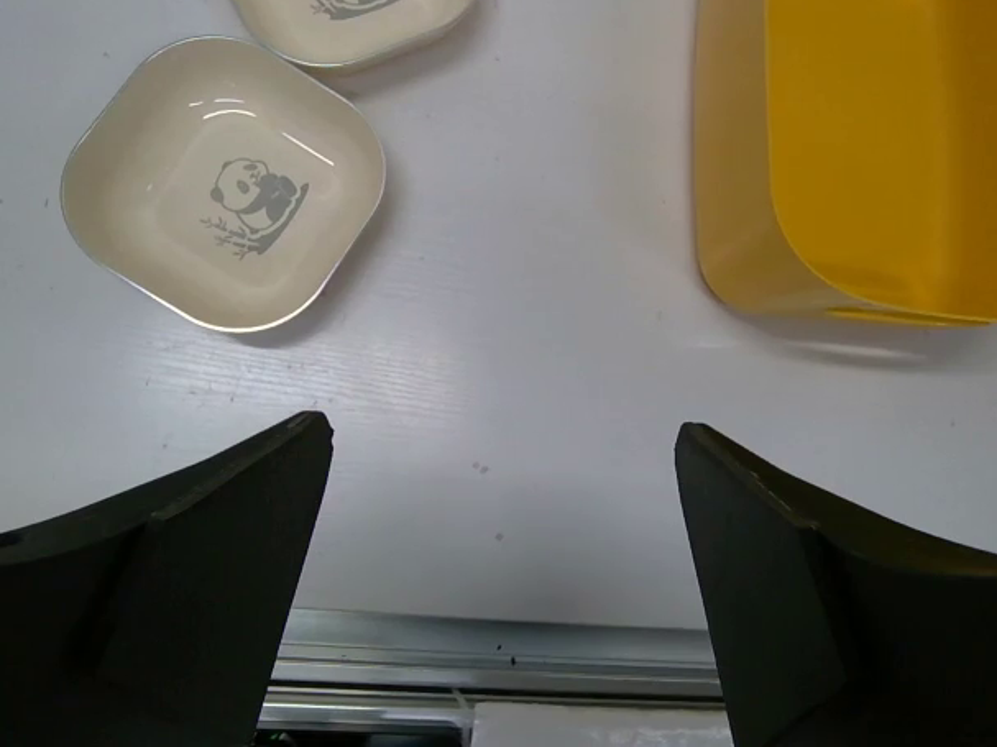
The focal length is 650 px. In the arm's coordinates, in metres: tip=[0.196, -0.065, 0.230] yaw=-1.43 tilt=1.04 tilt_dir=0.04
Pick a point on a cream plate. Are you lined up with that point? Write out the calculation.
Cream plate: at (224, 181)
Going straight down, the gripper lands at: (447, 446)
Error right in the image ≈ -0.133 m
Error up in the image ≈ 0.148 m
Image right, in the arm's axes = (cos(yaw), sin(yaw)) = (cos(-1.43), sin(-1.43)) = (0.140, -0.990)
Image up, in the arm's axes = (-sin(yaw), cos(yaw)) = (0.990, 0.140)
Move = error right × image right + error up × image up = -0.133 × (0.140, -0.990) + 0.148 × (0.990, 0.140) = (0.128, 0.152) m
Target = tip + move = (0.196, -0.065) + (0.128, 0.152) = (0.324, 0.087) m
Length of the move = √(0.128² + 0.152²) = 0.199 m
Lined up (within 0.02 m)? 0.199 ≥ 0.02, so no
